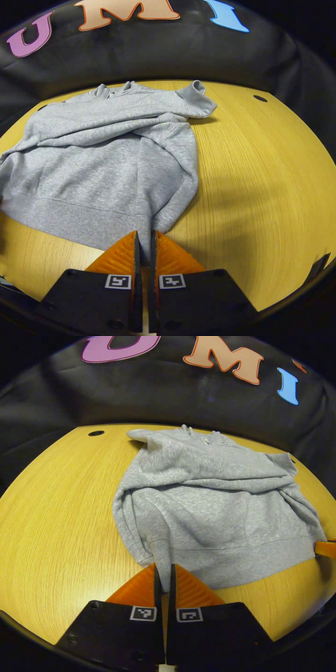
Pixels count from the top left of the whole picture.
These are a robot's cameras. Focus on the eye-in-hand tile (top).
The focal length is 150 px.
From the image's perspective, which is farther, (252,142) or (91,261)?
(252,142)

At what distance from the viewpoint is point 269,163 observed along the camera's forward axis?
8.10 inches

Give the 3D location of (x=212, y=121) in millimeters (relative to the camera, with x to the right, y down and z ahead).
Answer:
(90, -103, 274)

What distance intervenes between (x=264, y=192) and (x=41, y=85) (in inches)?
32.77

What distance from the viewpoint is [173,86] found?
40.7 centimetres

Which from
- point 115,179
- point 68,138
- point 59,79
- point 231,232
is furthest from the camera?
point 59,79

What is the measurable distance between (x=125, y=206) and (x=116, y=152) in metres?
0.094

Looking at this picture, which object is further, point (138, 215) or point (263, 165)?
point (263, 165)

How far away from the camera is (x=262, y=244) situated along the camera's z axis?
0.126m

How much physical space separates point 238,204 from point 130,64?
0.577 meters

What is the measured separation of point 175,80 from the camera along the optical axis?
1.506ft

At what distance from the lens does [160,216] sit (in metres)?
0.148

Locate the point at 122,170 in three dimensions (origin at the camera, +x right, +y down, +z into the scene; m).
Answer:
(-0.060, 0.003, 0.190)

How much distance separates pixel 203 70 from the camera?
0.443m

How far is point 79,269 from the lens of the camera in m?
0.101

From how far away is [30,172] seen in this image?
173 millimetres

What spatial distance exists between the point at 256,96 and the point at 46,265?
718mm
